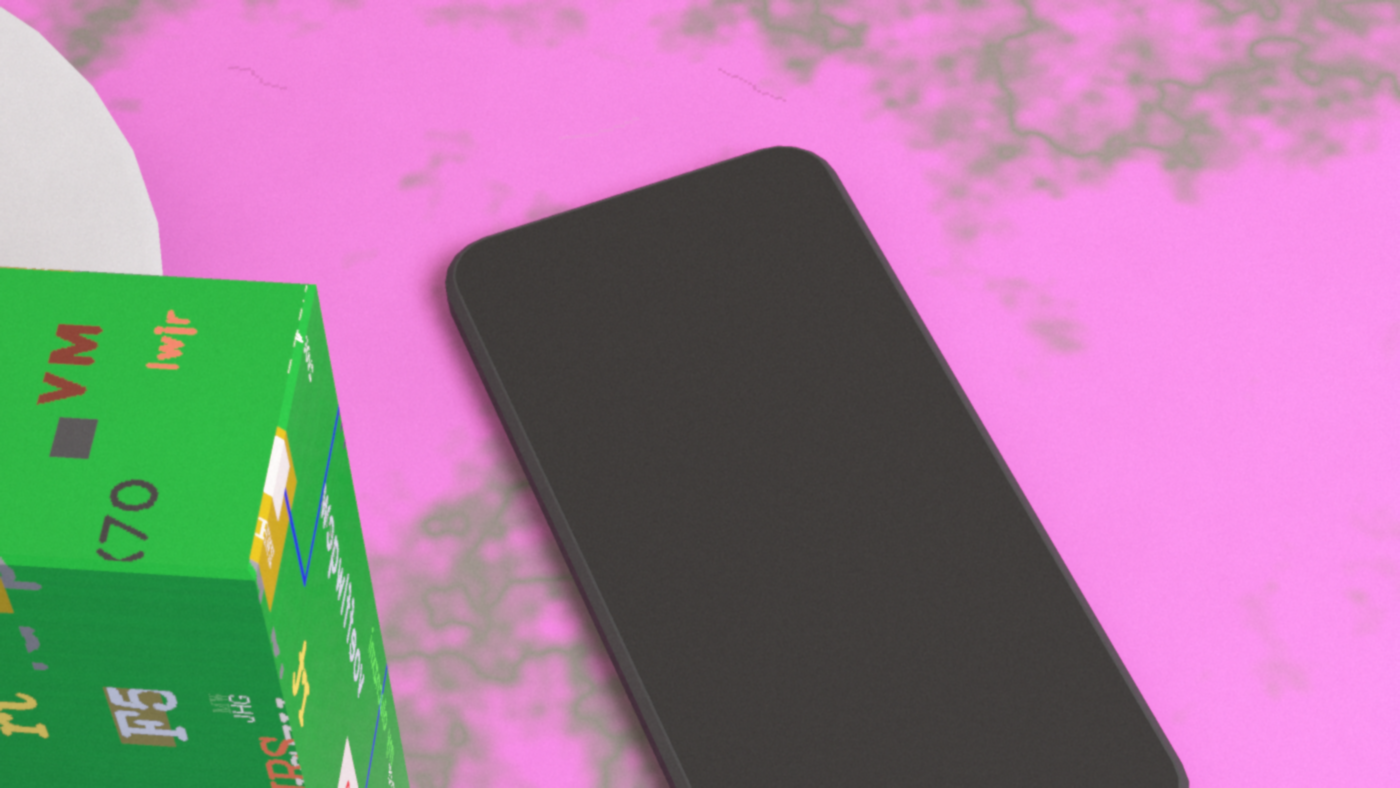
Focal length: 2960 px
nearer to lens (point 134,624 / point 426,197)	Point 134,624.
camera distance difference point 16,137 vs point 235,508	24 cm.
measured depth of point 606,577	49 cm.
distance from camera to point 810,346	52 cm.
point 147,525 depth from viewpoint	31 cm.
point 426,197 distance from point 147,525	25 cm.
Euclidean distance point 810,346 to point 606,577	6 cm.
